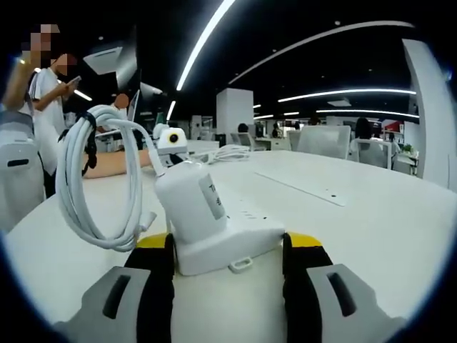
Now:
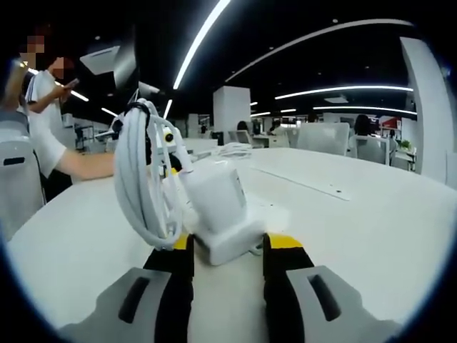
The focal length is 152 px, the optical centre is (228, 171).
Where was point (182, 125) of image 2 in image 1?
[185, 126]
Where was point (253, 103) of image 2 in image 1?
[257, 105]
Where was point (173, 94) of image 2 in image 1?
[176, 96]
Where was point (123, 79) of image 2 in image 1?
[125, 80]
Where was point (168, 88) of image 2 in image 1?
[172, 89]
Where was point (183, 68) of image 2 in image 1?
[186, 70]
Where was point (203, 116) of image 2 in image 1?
[206, 117]
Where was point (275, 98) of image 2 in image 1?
[278, 101]
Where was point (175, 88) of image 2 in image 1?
[178, 89]
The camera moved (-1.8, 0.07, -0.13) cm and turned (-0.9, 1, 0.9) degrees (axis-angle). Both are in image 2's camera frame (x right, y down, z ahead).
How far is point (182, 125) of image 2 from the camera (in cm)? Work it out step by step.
In image 1: (185, 126)
Lens distortion: small
With the camera's turn undone = (185, 126) rotated by (0.9, -1, -0.9) degrees = (181, 124)
Disparity in x = 181 - 182 = -1 px, too small to triangulate
Depth ~ 544.6 cm
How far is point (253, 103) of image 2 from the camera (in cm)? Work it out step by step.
In image 1: (257, 105)
Lens distortion: too large to triangulate
Depth ~ 584.7 cm
